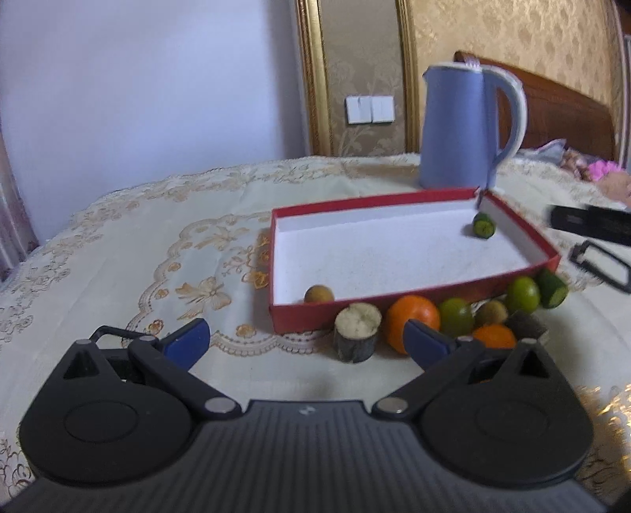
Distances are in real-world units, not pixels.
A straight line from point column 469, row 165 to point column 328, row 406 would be 48.0 cm long.
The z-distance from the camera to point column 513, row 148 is 36.8 cm.
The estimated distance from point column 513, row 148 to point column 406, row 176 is 23.2 cm.
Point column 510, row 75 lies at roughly 31.8 cm from the camera.
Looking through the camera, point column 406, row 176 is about 55.5 cm away.
